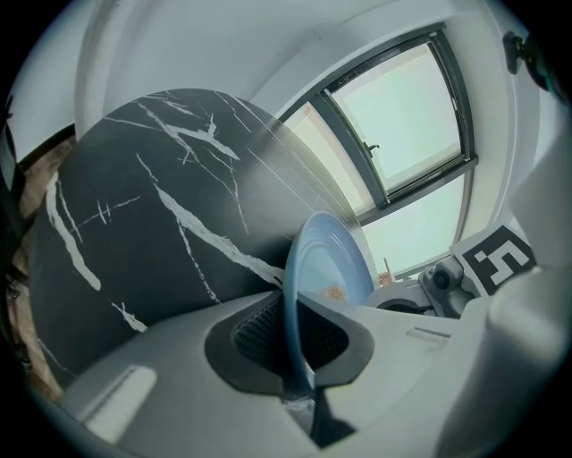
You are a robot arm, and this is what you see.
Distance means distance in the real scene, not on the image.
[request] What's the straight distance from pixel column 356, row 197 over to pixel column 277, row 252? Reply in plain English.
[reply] Close to 100.4 centimeters.
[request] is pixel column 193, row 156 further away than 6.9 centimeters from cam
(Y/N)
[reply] Y
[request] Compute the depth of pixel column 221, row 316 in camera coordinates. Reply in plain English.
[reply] About 6.6 centimeters from the camera.
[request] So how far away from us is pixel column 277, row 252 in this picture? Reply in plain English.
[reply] 13.2 centimeters, roughly.
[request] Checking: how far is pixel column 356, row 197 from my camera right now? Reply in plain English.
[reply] 93.7 centimeters from the camera.
